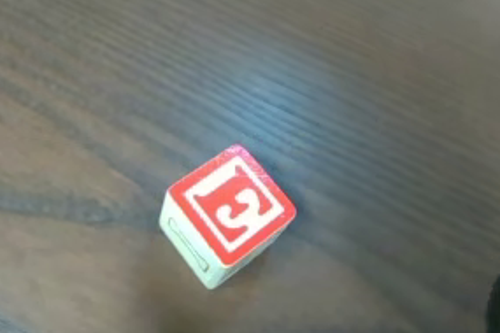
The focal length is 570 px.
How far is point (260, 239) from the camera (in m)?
0.170
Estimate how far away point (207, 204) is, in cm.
17.3
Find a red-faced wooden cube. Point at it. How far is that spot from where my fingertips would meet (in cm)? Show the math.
Where the fingertips would meet: pixel (200, 318), depth ~ 9.5 cm
Red-faced wooden cube: pixel (228, 214), depth ~ 17.2 cm
Forward = object depth - fingertip depth = 17.2 - 9.5 = 7.7 cm
Right of the fingertips ~ 0.8 cm
Down from the fingertips ~ -0.3 cm
Straight-line distance = sqrt(forward**2 + right**2 + down**2) = sqrt(7.7**2 + 0.8**2 + (-0.3)**2) = 7.7 cm
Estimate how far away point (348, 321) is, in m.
0.192
